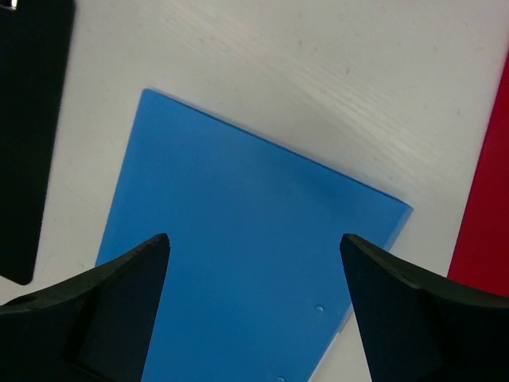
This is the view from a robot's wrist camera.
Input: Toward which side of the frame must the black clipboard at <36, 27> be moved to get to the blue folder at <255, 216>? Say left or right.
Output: right
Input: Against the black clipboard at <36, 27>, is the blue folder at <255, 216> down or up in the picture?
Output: down
